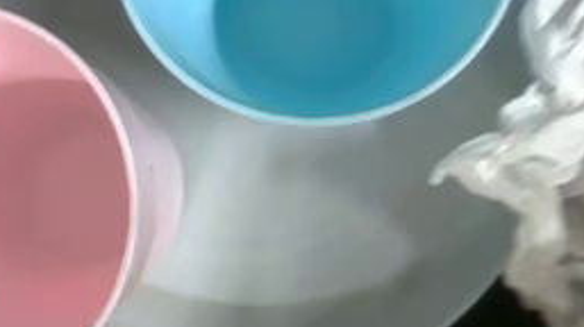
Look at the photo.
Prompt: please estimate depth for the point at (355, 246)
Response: approx. 0.217 metres

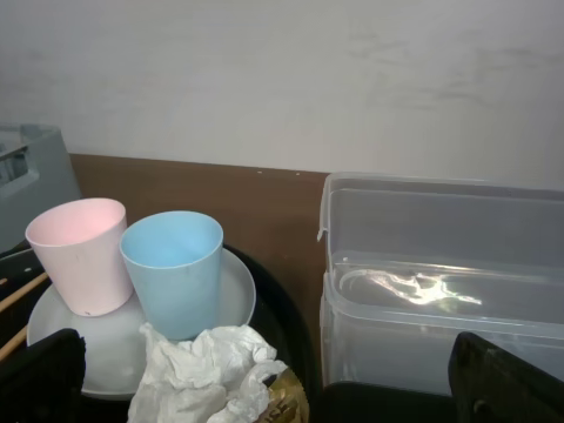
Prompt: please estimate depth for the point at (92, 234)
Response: approx. 0.329 metres

